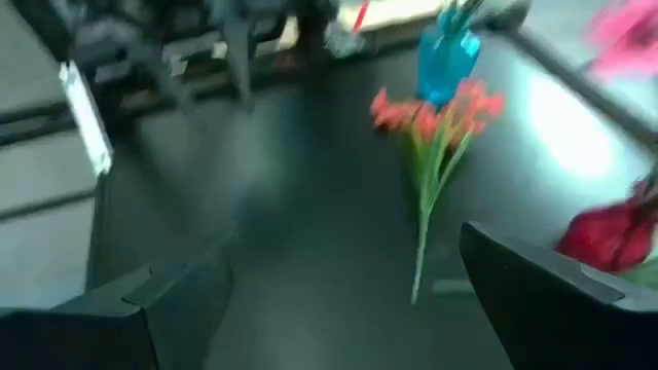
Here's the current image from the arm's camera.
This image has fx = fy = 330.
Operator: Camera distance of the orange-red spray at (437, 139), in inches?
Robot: 17.7 inches
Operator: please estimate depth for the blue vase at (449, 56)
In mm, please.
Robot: 466 millimeters
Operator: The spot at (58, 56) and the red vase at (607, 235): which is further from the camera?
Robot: the spot at (58, 56)
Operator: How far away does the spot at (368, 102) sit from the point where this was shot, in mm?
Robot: 551 millimeters
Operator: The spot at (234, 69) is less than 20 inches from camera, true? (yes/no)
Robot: yes
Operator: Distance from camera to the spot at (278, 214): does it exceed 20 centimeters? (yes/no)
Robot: yes
